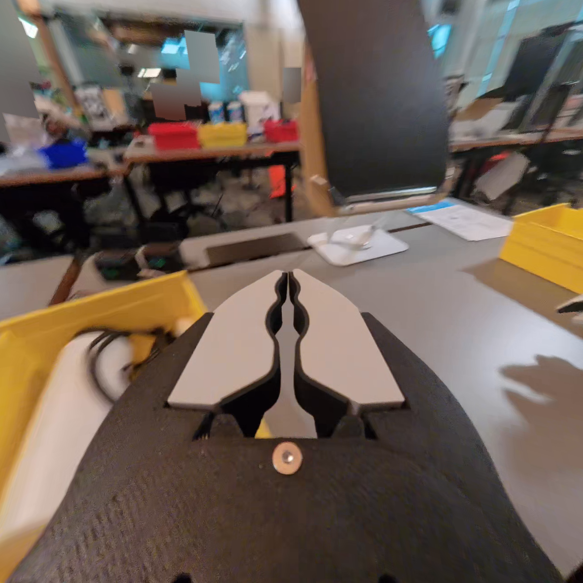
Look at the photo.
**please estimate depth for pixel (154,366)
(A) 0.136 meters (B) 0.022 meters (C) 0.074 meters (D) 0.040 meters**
(C) 0.074 meters

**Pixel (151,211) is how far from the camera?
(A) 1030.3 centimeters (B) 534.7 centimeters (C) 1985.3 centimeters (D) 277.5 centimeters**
(D) 277.5 centimeters

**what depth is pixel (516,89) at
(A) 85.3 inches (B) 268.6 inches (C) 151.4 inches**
(C) 151.4 inches

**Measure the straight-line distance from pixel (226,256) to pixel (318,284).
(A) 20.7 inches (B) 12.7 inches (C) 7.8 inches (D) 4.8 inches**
(A) 20.7 inches

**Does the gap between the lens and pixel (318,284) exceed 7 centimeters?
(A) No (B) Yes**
(B) Yes

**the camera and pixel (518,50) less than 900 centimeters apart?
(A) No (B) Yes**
(B) Yes

